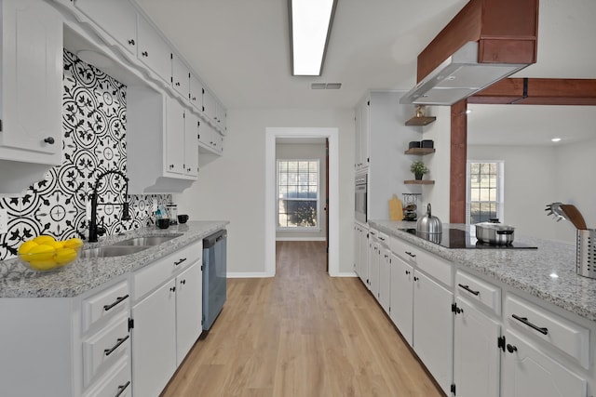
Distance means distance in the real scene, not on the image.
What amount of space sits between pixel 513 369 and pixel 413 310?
41.6 inches

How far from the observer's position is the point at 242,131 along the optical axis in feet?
14.8

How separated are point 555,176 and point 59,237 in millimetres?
5140

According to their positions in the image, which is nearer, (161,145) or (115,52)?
(115,52)

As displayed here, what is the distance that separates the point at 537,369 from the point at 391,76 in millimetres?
2983

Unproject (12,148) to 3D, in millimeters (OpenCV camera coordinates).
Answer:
(-1106, -195, 1150)

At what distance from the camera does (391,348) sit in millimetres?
2453

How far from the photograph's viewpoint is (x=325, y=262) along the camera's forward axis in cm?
540

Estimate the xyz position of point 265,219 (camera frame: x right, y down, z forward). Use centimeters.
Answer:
(-49, 33, 452)

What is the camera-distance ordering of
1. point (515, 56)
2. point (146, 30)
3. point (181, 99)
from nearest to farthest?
point (515, 56)
point (146, 30)
point (181, 99)

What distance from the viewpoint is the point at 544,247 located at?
1.79 metres

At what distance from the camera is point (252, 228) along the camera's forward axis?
14.9 ft

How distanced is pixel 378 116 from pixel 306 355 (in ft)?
9.45

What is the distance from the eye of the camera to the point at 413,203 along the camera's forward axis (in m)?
3.82

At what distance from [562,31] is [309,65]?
2.03 m

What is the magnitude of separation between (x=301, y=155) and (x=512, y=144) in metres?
4.60

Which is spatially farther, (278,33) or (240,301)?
(240,301)

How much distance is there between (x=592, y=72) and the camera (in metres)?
3.02

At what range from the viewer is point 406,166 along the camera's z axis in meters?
3.84

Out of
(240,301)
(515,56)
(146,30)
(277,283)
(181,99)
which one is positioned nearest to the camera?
(515,56)

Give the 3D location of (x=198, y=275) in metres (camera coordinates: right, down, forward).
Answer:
(-0.82, 0.64, 2.47)

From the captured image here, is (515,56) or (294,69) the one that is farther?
(294,69)

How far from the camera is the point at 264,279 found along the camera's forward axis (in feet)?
14.4
